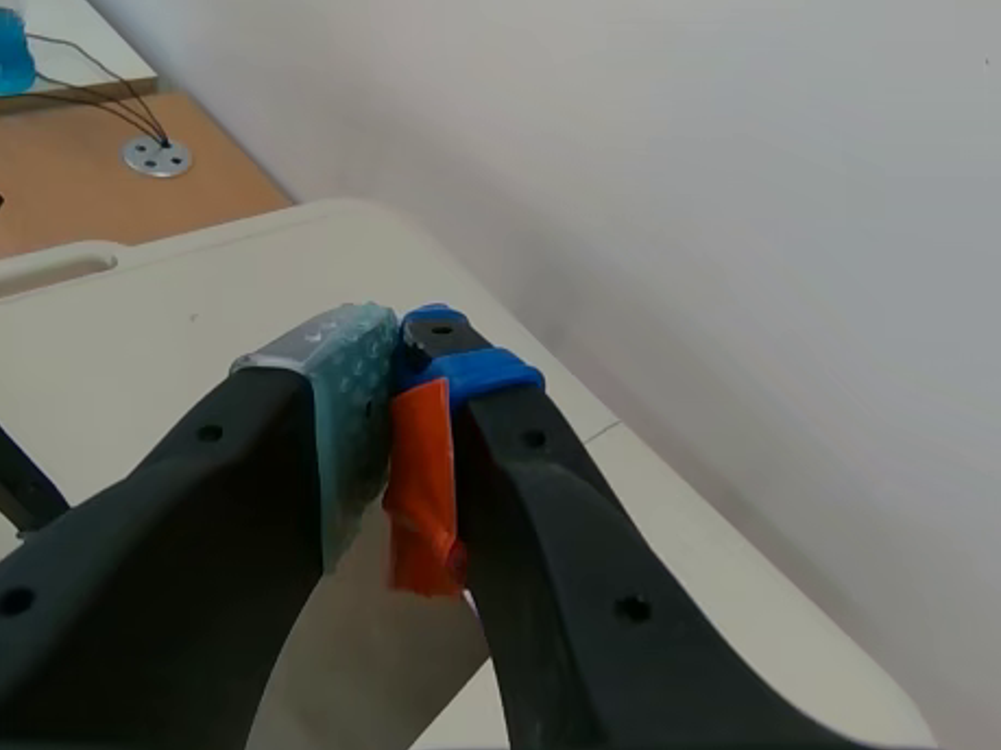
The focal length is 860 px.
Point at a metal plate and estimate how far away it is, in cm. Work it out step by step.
Location: (149, 158)
Endpoints: (123, 155), (188, 155)
Size in pixels = 188 - 123 = 65 px
Actual size: about 7.0 cm
Distance from the camera = focal length * actual size / size in pixels = 860 * 7.0 / 65 = 92.6 cm
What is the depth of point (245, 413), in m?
0.10
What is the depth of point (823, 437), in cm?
62.2
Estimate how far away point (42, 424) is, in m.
0.44
